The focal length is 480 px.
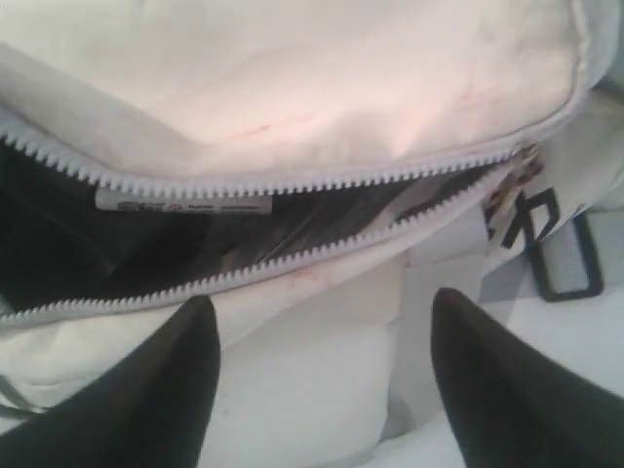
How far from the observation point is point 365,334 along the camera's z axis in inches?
11.15

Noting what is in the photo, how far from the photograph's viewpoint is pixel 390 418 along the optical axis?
0.883 feet

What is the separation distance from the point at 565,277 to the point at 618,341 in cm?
4.8

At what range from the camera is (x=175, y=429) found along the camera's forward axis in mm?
91

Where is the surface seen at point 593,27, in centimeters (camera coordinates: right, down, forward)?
(9.0, -5.9, 15.5)

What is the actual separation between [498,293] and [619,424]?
206 mm

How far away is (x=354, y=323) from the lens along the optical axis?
0.938 feet

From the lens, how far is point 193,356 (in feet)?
0.330

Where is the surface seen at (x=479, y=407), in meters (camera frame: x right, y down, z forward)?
(0.031, 0.036, 0.091)

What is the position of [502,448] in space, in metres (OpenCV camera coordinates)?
(0.032, 0.039, 0.080)

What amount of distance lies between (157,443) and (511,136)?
0.136 m

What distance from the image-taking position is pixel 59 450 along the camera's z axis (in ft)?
0.202

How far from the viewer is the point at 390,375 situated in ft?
0.901

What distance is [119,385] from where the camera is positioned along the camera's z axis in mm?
80

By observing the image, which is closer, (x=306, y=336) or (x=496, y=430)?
(x=496, y=430)

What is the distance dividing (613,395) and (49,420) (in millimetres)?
83

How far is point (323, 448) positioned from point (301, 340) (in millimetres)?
60

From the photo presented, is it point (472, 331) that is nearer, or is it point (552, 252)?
point (472, 331)

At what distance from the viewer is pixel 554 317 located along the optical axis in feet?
0.863

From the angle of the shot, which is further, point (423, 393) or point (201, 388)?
point (423, 393)

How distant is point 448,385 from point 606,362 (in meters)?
0.195
